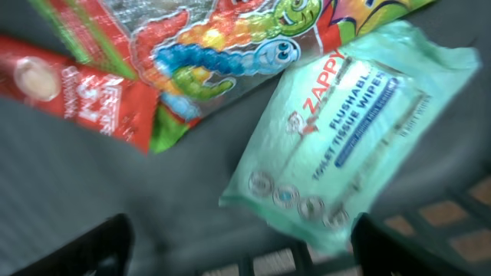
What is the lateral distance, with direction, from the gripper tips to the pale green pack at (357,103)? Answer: About 5.3 cm to the right, I think.
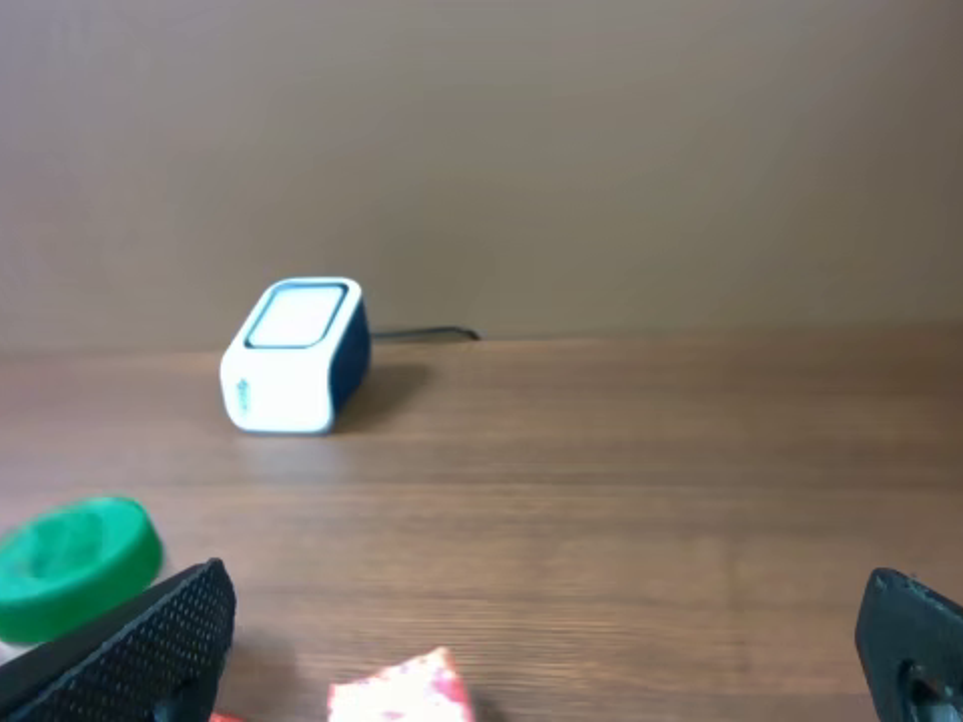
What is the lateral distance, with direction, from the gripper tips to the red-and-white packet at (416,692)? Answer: About 5.2 cm to the left, I think.
